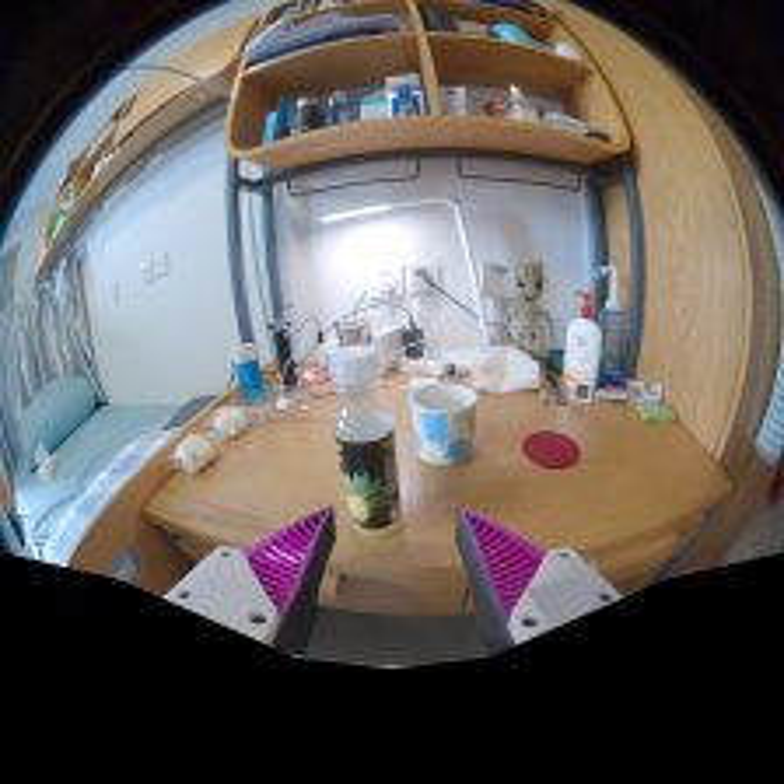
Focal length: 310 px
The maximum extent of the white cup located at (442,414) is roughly 0.11 m.
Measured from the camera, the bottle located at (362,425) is 0.23 m away.
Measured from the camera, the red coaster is 0.41 m away.
